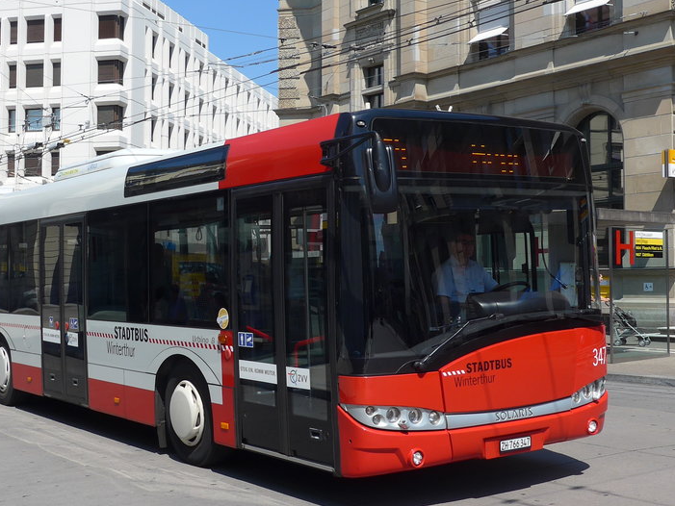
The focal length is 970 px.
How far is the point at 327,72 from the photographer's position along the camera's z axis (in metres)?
35.0

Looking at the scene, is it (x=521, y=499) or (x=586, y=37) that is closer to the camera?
(x=521, y=499)

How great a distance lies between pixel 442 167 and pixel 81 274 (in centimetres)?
531

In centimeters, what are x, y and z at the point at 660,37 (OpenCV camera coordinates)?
(796, -534, 2427)

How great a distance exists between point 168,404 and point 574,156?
438 cm

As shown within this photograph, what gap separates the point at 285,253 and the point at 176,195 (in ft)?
6.58

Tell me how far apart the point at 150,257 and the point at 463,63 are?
21965mm

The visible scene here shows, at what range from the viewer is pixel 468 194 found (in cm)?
722

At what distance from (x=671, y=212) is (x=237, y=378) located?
17540 millimetres

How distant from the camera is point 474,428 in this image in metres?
7.04

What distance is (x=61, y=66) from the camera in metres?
57.4

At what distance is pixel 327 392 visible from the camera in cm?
698

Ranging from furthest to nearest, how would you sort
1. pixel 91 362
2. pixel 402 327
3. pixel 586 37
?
pixel 586 37
pixel 91 362
pixel 402 327

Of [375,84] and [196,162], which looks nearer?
[196,162]

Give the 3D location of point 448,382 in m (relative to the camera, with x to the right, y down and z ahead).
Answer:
(0.78, 0.91, 6.88)

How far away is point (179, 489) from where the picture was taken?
7.89 meters

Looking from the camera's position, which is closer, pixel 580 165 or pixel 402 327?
pixel 402 327

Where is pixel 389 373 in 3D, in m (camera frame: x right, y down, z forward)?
(0.36, 0.83, 6.72)

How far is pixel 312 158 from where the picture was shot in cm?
724

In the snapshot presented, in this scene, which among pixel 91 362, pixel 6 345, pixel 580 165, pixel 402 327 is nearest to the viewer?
pixel 402 327

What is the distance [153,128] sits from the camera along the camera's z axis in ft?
197

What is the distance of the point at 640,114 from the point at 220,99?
51.7 m

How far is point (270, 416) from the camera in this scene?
765 centimetres
